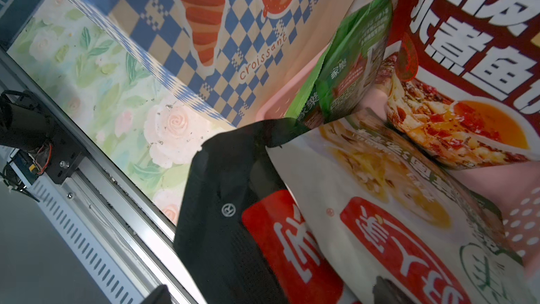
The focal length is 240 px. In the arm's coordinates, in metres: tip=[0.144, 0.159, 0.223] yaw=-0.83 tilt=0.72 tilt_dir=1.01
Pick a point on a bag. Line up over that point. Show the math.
Bag: pixel (493, 72)
Going straight down, the gripper lands at: (306, 241)
Error right in the image ≈ 0.143 m
Error up in the image ≈ 0.120 m
Image right, in the arm's axes = (cos(yaw), sin(yaw)) = (cos(-0.83), sin(-0.83)) = (0.675, -0.738)
Image up, in the arm's axes = (-sin(yaw), cos(yaw)) = (0.738, 0.675)
Move = error right · image right + error up · image up = 0.143 · (0.675, -0.738) + 0.120 · (0.738, 0.675) = (0.185, -0.025) m
Target = tip + move = (0.144, 0.159) + (0.185, -0.025) = (0.329, 0.134) m
Distance to move = √(0.185² + (-0.025)²) = 0.187 m
Lined up before the move (within 0.02 m)? 0.187 ≥ 0.02, so no
